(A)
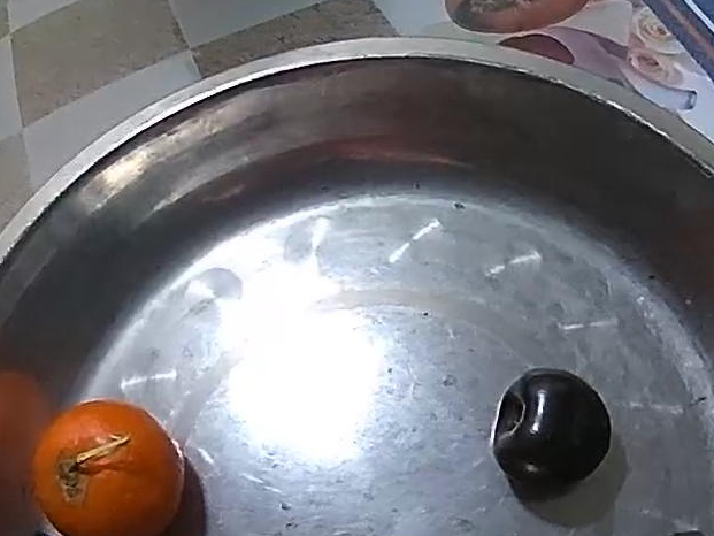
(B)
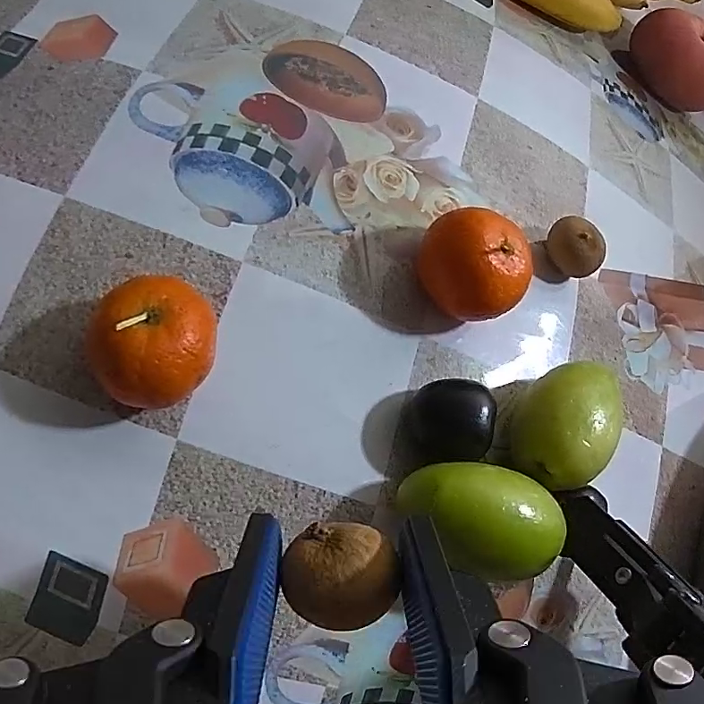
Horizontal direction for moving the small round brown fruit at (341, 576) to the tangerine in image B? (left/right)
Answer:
Left
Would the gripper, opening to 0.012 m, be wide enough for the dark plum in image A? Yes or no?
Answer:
No
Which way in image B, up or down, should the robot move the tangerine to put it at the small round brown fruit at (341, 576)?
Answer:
Down
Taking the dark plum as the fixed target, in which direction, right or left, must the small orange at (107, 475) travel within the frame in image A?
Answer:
Right
